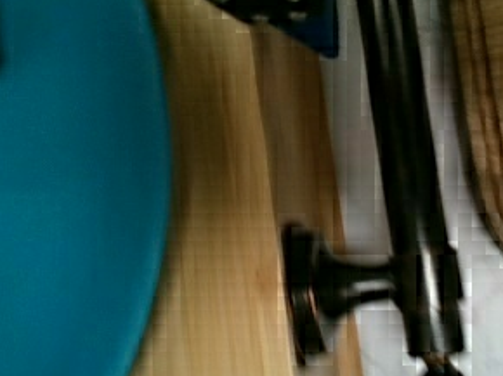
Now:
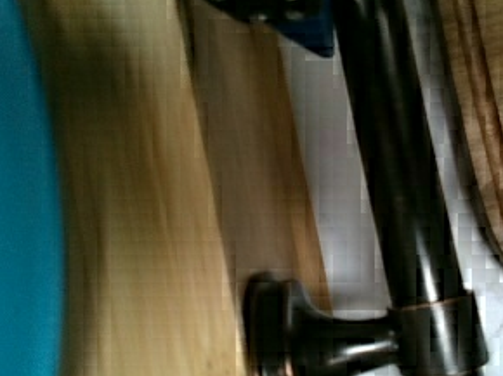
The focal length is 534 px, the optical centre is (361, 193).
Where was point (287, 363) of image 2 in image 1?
[310, 289]
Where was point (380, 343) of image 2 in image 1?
[382, 283]
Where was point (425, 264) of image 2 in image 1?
[419, 223]
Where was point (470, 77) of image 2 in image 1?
[475, 77]
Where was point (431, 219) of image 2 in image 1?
[428, 187]
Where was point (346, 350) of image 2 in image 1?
[355, 285]
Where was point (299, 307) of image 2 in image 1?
[321, 250]
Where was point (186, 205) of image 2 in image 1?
[246, 159]
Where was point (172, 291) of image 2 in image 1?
[233, 221]
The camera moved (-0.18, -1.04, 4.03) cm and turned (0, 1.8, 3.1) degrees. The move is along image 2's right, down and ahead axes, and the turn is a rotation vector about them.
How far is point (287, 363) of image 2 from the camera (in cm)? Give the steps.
In image 1: (310, 289)
Lens distortion: small
Without the rotation = (310, 289) rotated by (0, -1.8, -3.1) degrees = (298, 292)
Shift in y = 292 − 363 = -71 px
Pixels from centre = 292 − 193 = 99 px
Depth = (focal length × move down − pixels from centre × move ahead) ÷ shift = (534 × (-1.04) − 99 × 4.03) ÷ (-71) = (-555.36 − 398.97) ÷ (-71) = -954.33 ÷ (-71) = 13.4 cm
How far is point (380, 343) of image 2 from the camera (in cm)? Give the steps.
In image 1: (382, 283)
Lens distortion: small
Without the rotation = (382, 283) rotated by (0, -1.8, -3.1) degrees = (370, 282)
Shift in y = 282 − 343 = -61 px
Pixels from centre = 282 − 193 = 89 px
Depth = (focal length × move down − pixels from centre × move ahead) ÷ shift = (534 × (-1.04) − 89 × 4.03) ÷ (-61) = (-555.36 − 358.67) ÷ (-61) = -914.03 ÷ (-61) = 15.0 cm
